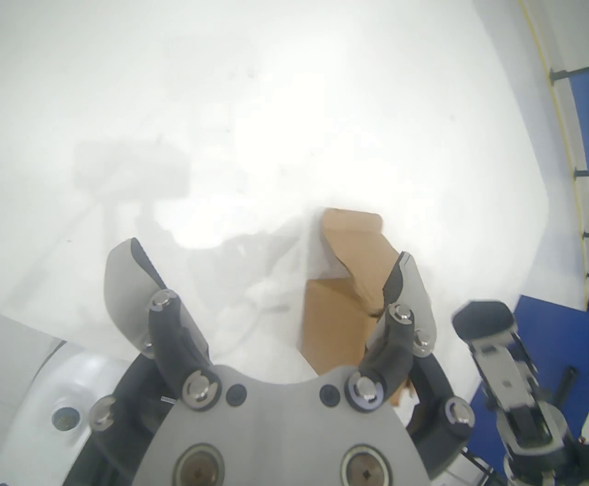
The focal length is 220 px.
Pixel (347, 116) lies at roughly 224 mm from the camera.
Looking through the camera, pixel (200, 30) is about 157 mm away.
The 3D distance between pixel (90, 83) and pixel (347, 116) comes to 214 mm.
From the lens, pixel (170, 307) is about 82 mm away.
The actual distance between pixel (232, 352) and pixel (170, 307) is close to 141 mm.
Pixel (225, 19) sits 164 mm from the camera.
